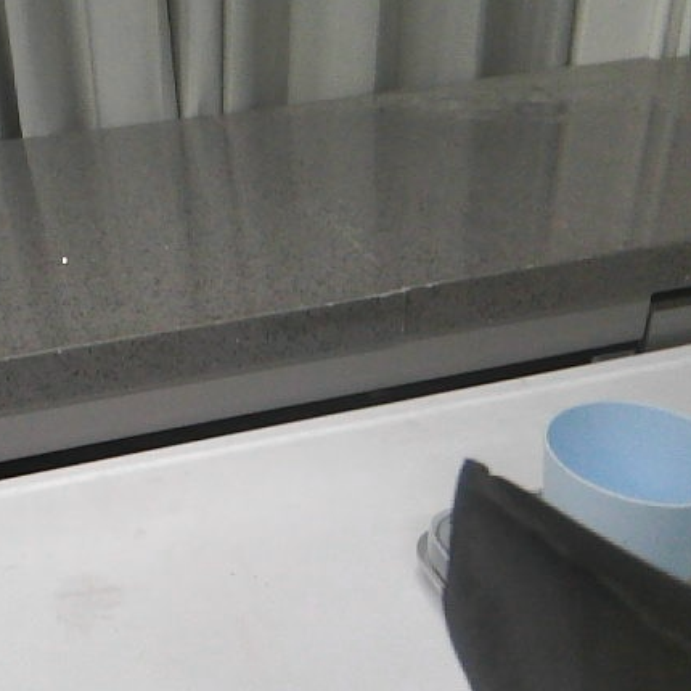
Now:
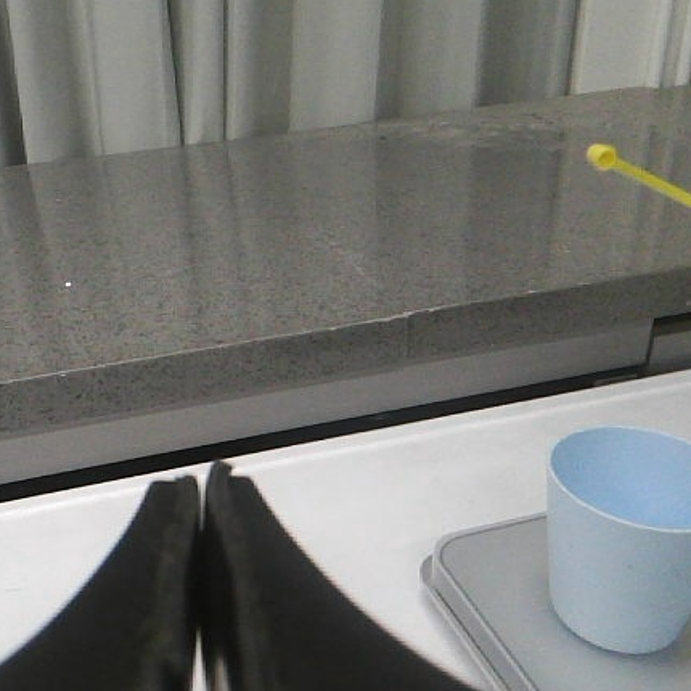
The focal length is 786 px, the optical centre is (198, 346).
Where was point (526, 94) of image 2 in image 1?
[527, 63]
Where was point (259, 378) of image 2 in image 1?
[257, 354]
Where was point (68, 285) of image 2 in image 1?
[64, 261]
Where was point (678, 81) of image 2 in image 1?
[680, 51]
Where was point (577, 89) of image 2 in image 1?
[579, 59]
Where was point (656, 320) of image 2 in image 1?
[654, 295]
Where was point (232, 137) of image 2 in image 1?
[230, 110]
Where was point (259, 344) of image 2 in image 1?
[257, 321]
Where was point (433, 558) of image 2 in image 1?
[429, 534]
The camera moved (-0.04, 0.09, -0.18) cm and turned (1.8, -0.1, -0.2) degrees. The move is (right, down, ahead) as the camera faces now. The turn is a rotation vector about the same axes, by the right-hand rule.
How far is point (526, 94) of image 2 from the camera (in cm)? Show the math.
In image 1: (527, 63)
Lens distortion: small
With the camera's turn undone = (527, 63) rotated by (-1.8, 0.1, 0.2) degrees = (526, 92)
Disparity in y = 92 - 94 = -2 px, too small to triangulate
Estimated depth ≈ 121.3 cm
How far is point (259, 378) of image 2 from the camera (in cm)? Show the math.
In image 1: (257, 354)
Lens distortion: small
With the camera's turn undone = (257, 354) rotated by (-1.8, 0.1, 0.2) degrees = (258, 379)
Disparity in x = 258 - 259 = -1 px, too small to triangulate
Estimated depth ≈ 55.7 cm
